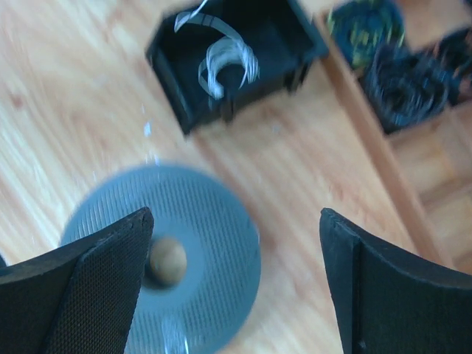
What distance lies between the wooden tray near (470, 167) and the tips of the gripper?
The wooden tray is 33.9cm away.
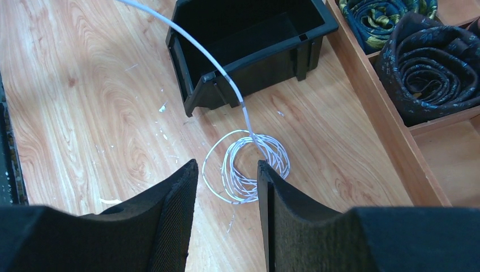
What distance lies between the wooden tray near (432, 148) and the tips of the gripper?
The wooden tray is 23.2cm away.
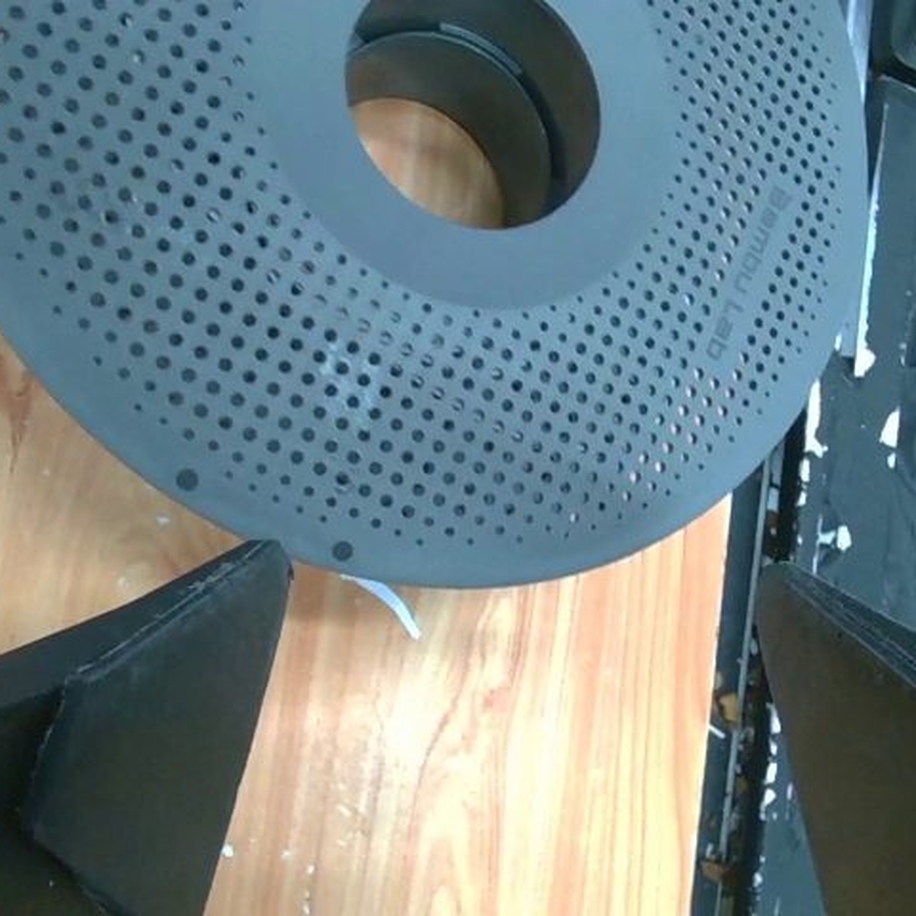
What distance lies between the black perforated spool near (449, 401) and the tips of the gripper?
The black perforated spool is 3.5cm away.
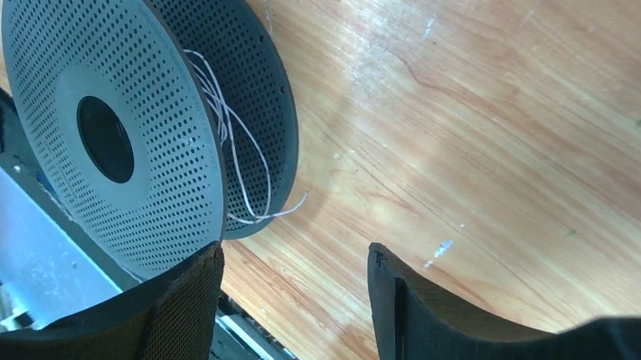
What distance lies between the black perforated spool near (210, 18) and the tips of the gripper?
The black perforated spool near (210, 18) is 16.5cm away.
